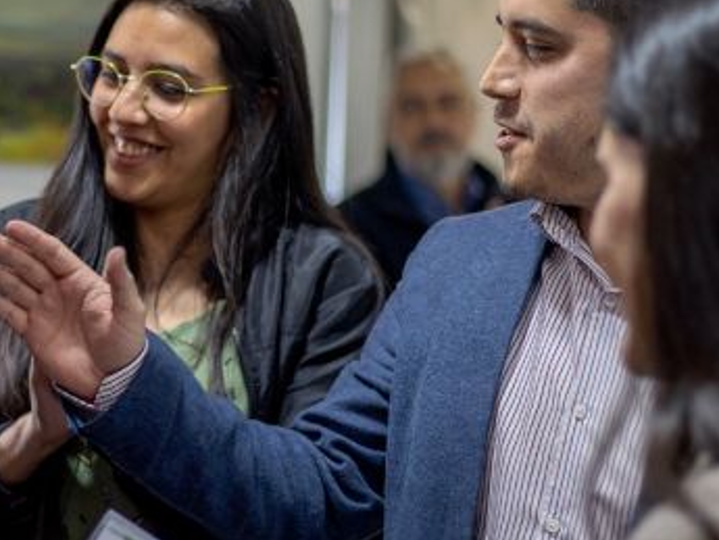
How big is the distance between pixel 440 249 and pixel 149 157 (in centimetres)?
55

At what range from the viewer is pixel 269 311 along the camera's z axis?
2.28 m

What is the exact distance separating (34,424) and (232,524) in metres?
0.30

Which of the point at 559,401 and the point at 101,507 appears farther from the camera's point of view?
the point at 101,507

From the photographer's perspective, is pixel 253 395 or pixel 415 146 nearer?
pixel 253 395

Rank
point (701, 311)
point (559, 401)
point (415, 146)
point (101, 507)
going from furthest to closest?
point (415, 146), point (101, 507), point (559, 401), point (701, 311)

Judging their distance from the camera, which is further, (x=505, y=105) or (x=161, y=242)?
(x=161, y=242)

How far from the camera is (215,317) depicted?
7.52 feet

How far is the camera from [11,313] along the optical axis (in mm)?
1922

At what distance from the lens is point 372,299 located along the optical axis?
2.37m

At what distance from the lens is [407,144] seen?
5.48 meters

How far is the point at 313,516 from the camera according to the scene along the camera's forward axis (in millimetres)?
2017

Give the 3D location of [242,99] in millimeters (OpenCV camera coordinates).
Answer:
(-177, -260, 2450)

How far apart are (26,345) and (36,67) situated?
308 cm

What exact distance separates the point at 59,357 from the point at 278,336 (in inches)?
17.1

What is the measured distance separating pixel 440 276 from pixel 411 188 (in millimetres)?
2800

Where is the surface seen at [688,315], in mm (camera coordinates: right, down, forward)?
(228, 32, 1152)

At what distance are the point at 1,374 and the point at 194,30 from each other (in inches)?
23.9

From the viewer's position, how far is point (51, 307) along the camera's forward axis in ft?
6.33

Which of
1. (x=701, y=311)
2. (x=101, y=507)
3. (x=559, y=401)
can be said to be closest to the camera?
(x=701, y=311)

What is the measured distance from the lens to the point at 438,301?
6.45ft

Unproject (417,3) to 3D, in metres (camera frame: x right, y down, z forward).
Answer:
(0.21, -0.95, 5.80)

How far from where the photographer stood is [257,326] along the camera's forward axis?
7.44ft
